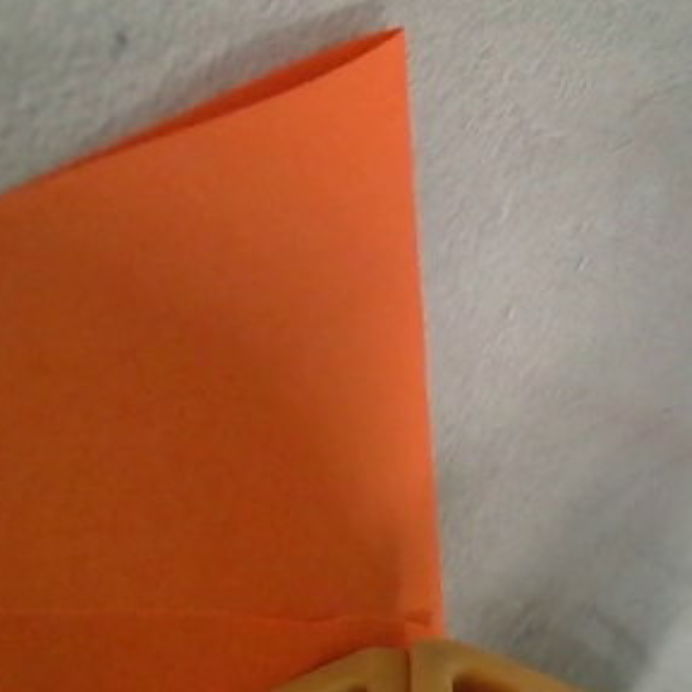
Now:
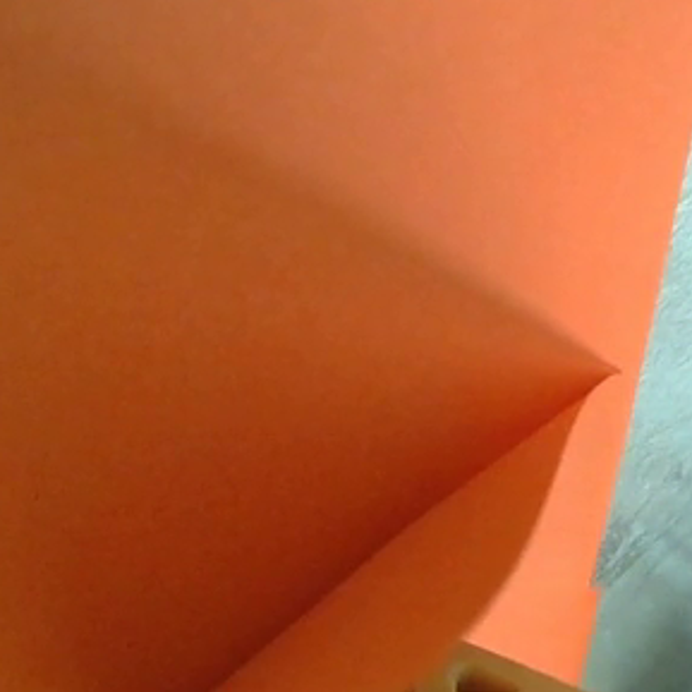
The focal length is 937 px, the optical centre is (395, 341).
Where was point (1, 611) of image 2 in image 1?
out of view
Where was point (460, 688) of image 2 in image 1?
on the gripper
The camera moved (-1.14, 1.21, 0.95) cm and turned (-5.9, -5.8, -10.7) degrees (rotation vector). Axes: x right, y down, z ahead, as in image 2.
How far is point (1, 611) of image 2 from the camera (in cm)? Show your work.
Same point in image 1: out of view, so can't triangulate
Estimated depth: about 5.7 cm
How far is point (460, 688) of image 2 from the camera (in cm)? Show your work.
Same point in image 1: it moves with the camera, so can't triangulate
Estimated depth: about 8.0 cm
